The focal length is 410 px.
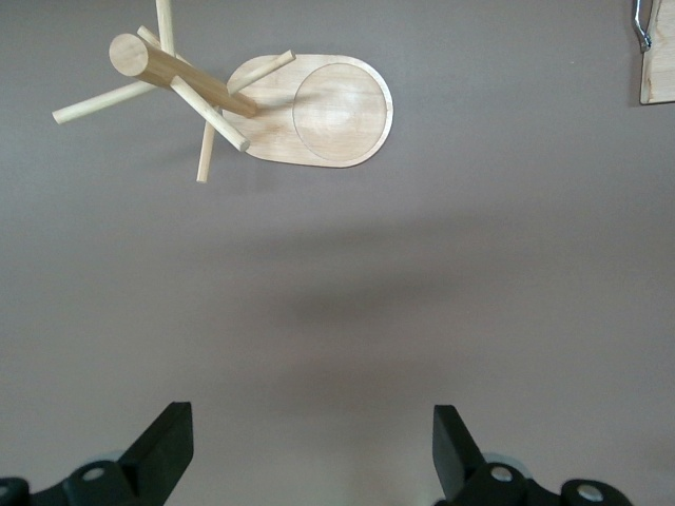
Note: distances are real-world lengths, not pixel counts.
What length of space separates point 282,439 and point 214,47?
572 millimetres

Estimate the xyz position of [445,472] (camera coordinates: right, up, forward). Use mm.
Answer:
(34, -70, 132)

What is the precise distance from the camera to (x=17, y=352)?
62.4 centimetres

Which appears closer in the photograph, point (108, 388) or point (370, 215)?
point (370, 215)

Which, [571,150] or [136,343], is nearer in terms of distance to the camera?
[571,150]

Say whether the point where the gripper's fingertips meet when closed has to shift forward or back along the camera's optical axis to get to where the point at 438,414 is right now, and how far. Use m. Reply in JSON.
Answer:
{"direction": "back", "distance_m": 0.023}

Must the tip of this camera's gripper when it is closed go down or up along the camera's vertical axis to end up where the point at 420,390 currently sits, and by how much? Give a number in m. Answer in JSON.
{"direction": "down", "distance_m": 0.139}

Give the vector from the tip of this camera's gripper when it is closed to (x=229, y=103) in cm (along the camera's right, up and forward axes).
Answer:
(-10.5, 22.1, 25.6)

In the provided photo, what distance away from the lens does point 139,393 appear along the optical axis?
635mm

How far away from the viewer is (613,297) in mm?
571

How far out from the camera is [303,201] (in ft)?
1.815

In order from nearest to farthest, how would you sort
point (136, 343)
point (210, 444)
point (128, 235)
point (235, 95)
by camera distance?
1. point (235, 95)
2. point (128, 235)
3. point (136, 343)
4. point (210, 444)

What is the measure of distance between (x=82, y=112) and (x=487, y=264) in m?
0.489

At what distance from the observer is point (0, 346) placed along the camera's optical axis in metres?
0.622

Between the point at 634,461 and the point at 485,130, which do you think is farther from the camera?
the point at 634,461

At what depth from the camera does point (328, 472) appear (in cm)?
65.9

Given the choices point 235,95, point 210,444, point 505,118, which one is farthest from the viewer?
point 210,444

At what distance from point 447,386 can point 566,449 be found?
221 millimetres

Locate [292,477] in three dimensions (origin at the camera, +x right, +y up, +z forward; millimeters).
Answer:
(-78, -359, 663)

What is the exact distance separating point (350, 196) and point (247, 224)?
147mm

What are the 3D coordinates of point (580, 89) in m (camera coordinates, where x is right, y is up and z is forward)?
(0.300, 0.211, 0.507)

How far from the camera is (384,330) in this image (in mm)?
595

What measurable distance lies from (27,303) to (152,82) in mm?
507

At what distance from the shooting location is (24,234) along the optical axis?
1.895 ft

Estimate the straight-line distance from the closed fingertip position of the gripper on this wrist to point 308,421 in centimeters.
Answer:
51.1

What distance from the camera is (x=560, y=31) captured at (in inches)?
19.38

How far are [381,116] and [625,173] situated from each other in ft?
1.079
